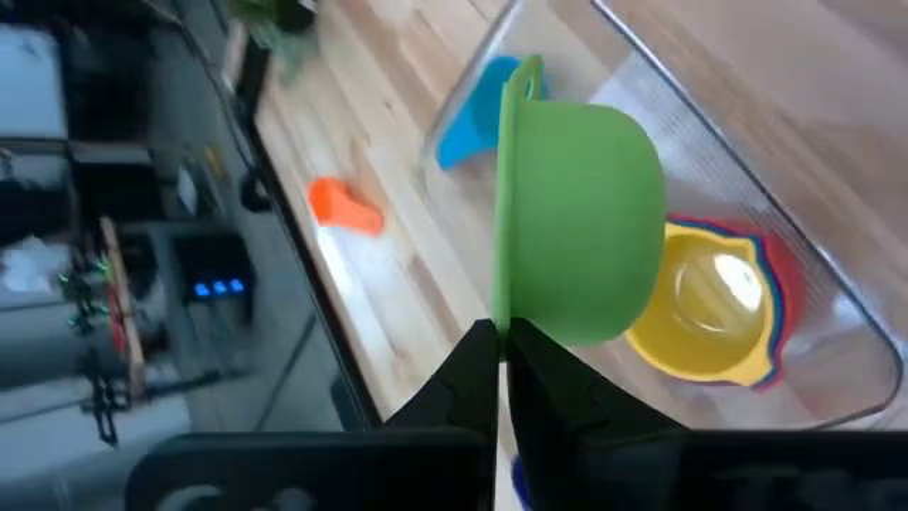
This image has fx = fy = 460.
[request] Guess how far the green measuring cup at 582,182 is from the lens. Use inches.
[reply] Around 4.1in.
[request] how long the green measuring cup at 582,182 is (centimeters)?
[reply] Around 6.0cm.
